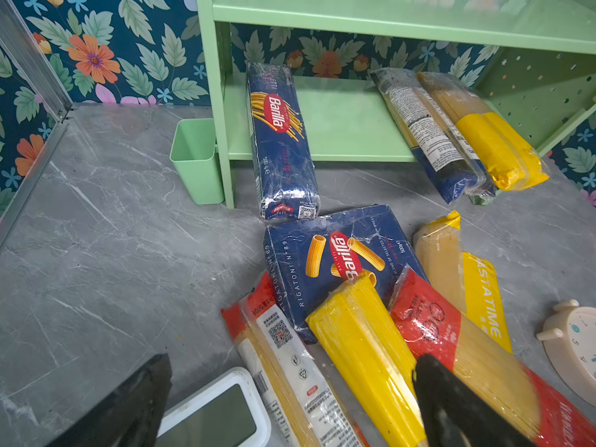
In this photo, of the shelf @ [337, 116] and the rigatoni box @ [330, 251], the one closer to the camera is the rigatoni box.
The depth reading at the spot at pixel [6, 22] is 433 mm.
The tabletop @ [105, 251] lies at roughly 371 mm from the camera.
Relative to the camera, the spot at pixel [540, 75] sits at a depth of 406 mm.
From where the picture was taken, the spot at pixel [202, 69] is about 552 mm away.
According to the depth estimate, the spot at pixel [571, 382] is 342 mm from the camera.
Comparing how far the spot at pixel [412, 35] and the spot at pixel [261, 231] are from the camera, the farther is the spot at pixel [261, 231].
